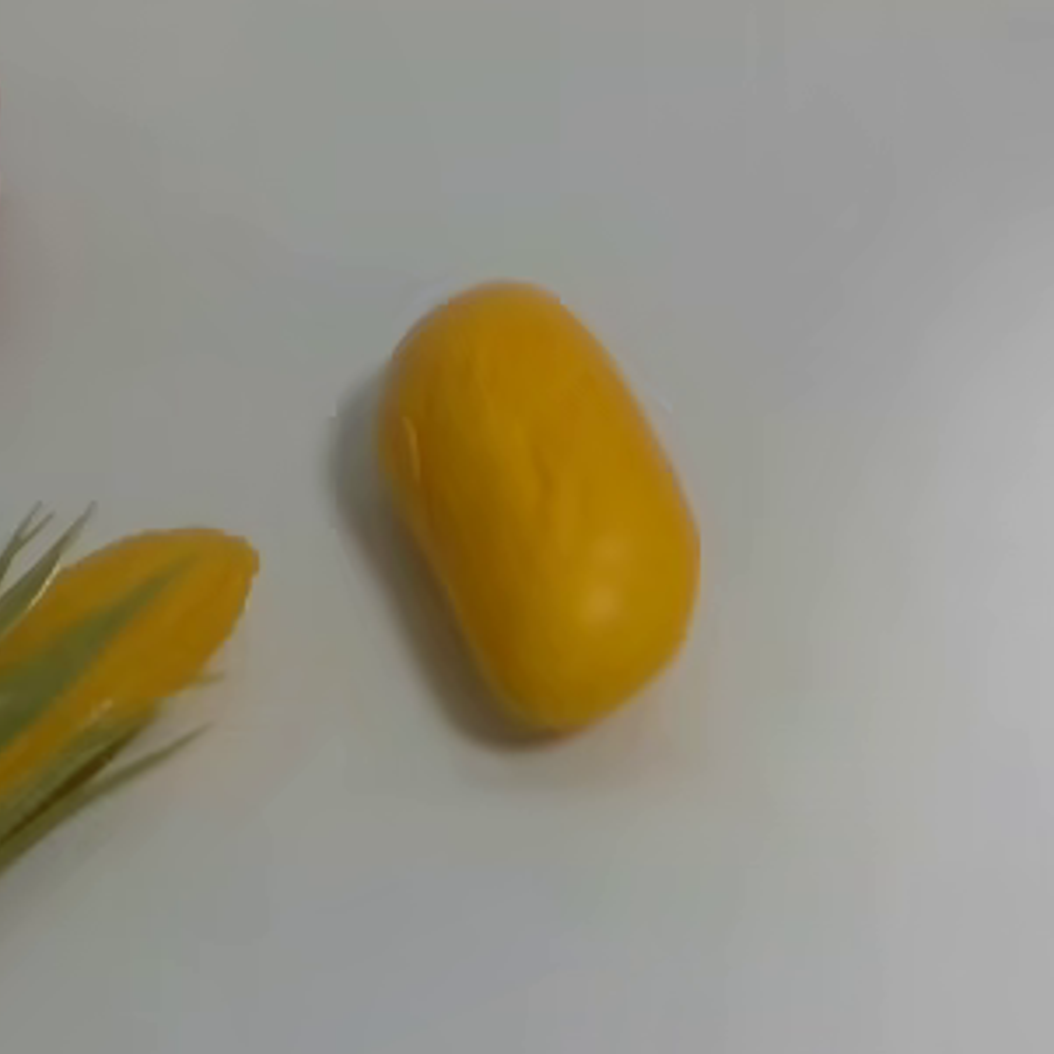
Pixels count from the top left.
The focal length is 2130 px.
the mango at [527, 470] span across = 5.8 cm.
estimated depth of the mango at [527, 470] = 46.1 cm.
